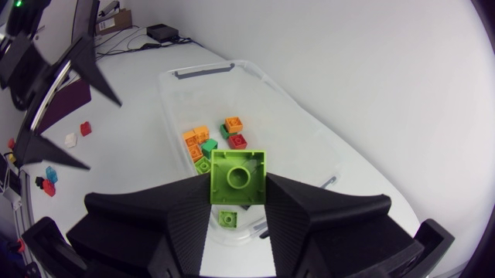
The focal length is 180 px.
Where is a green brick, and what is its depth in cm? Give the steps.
Position in the image: (237, 185)
Edge pixels: (238, 150), (238, 204)
Span in the image = 204 - 150 = 54 px
Real span ≈ 3.1 cm
Depth = focal length × real span / span in the image = 180 × 3.1 / 54 = 10.3 cm
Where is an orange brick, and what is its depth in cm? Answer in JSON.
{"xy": [233, 122], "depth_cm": 39.6}
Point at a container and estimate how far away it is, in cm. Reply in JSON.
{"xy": [213, 92], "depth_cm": 35.3}
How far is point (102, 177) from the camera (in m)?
0.29
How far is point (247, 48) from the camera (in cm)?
62.3
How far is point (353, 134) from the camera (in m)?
0.47
